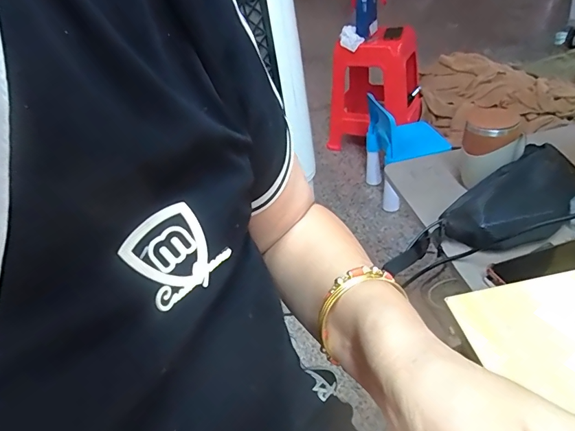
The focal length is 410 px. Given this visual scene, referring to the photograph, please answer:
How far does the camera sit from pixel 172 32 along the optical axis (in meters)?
0.183

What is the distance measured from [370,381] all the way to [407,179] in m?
0.655

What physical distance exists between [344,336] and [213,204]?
0.111 meters

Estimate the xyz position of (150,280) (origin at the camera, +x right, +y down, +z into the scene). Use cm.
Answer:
(-5.6, 2.7, 16.9)

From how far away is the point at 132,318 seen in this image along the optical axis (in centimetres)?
16.7

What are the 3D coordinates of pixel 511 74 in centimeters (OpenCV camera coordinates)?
(102.4, -64.4, 180.2)

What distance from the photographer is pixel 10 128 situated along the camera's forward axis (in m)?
0.140

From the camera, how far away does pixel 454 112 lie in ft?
6.016

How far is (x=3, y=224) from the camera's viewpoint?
5.50 inches

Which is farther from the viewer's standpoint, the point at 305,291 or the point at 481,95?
the point at 481,95

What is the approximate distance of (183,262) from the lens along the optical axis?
0.176m

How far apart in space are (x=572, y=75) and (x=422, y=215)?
6.956ft

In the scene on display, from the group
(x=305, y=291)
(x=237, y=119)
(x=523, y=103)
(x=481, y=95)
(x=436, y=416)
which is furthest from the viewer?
(x=481, y=95)

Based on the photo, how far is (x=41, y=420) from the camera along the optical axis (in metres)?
0.156

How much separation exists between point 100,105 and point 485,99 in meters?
1.946

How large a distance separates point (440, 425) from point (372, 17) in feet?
6.104

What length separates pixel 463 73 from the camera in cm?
190.8

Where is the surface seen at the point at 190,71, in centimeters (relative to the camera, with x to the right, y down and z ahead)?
(-4.3, -6.5, 18.8)

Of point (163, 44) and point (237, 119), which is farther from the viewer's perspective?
point (237, 119)

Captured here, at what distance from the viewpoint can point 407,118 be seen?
1714mm

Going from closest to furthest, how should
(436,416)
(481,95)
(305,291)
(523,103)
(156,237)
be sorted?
(436,416), (156,237), (305,291), (523,103), (481,95)

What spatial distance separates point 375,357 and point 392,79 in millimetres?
1701

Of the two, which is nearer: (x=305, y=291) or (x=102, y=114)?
(x=102, y=114)
